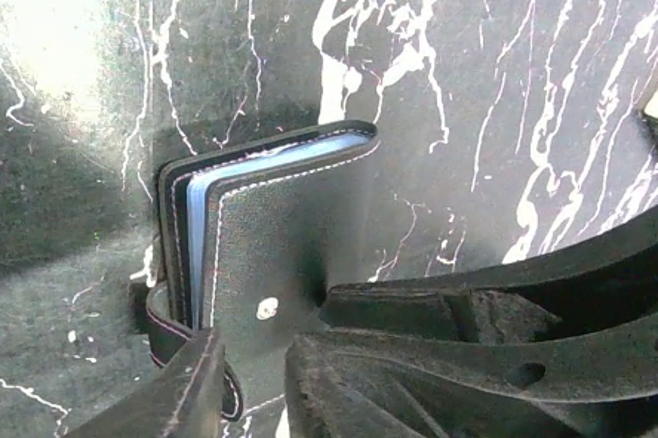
The gap between the jaw tips and the black card holder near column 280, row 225 is about 0.04 metres.
